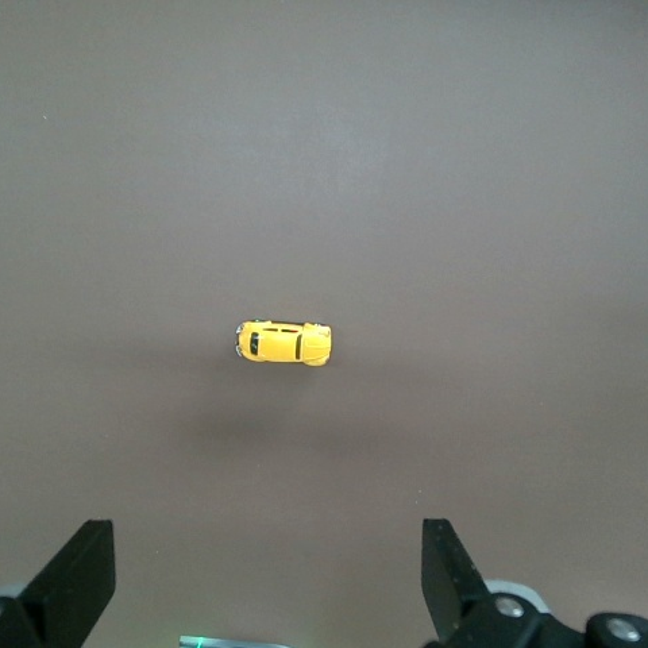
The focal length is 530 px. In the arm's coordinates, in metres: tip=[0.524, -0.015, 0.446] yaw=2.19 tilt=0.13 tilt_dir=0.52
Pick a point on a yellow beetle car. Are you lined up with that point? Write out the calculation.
Yellow beetle car: at (263, 340)
Going straight down, the gripper lands at: (298, 300)
Offset right in the image ~ -0.039 m
Offset up in the image ~ -0.039 m
Image right, in the arm's axes = (cos(yaw), sin(yaw)) = (cos(2.19), sin(2.19)) = (-0.580, 0.814)
Image up, in the arm's axes = (-sin(yaw), cos(yaw)) = (-0.814, -0.580)
Move = offset right * image right + offset up * image up = -0.039 * (-0.580, 0.814) + (-0.039) * (-0.814, -0.580) = (0.054, -0.009) m
Target = tip + move = (0.524, -0.015) + (0.054, -0.009) = (0.578, -0.024) m
Length of the move = sqrt(0.054**2 + (-0.009)**2) = 0.055 m
Lined up (within 0.02 m)? 0.055 >= 0.02, so no
